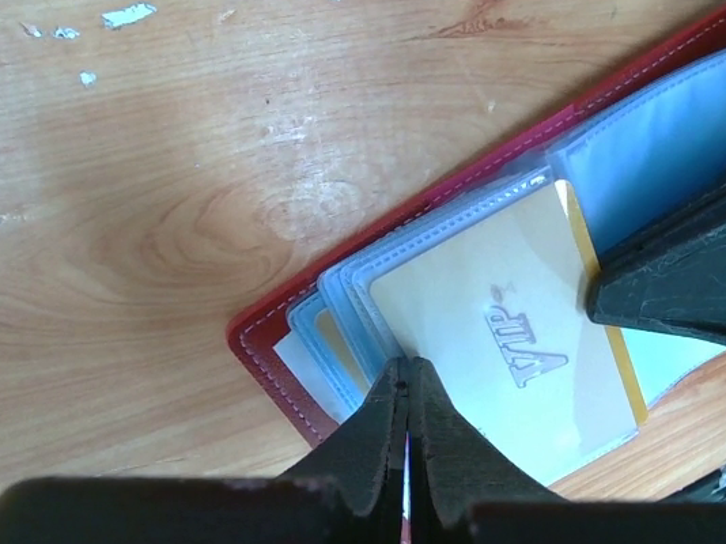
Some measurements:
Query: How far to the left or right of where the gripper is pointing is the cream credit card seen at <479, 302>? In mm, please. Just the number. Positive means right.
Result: 18
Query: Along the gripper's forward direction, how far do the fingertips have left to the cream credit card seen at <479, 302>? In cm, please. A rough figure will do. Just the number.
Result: 1
